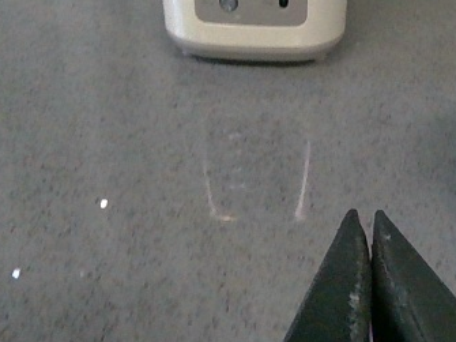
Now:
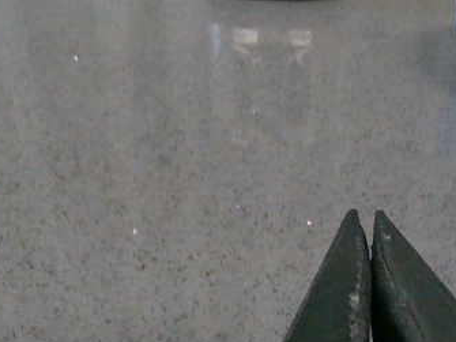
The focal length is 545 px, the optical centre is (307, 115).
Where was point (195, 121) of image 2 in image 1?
[136, 285]
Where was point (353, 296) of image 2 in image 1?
on the gripper
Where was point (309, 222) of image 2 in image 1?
out of view
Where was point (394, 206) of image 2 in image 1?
out of view
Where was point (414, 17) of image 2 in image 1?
[428, 90]
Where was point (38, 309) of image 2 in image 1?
out of view
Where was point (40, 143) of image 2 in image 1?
out of view
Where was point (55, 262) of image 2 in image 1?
out of view
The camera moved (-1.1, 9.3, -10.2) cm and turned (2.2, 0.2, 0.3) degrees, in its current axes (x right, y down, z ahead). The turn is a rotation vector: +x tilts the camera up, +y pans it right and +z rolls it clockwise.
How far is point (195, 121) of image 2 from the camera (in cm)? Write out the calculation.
In image 1: (136, 285)
Lens distortion: small
With the camera's turn undone = (136, 285) rotated by (-2.2, -0.2, -0.3) degrees = (133, 309)
Disparity in y = 309 - 121 = 188 px
Pixels from centre = 309 - 115 = 194 px
Depth = (focal length * move down - pixels from centre * move ahead) / disparity = (545 * 9.3 - 194 * (-10.2)) / 188 = (5068.5 - (-1978.8)) / 188 = 7047.3 / 188 = 37.5 cm
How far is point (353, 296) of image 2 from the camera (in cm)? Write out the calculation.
In image 1: it moves with the camera, so can't triangulate
Depth: about 7.5 cm
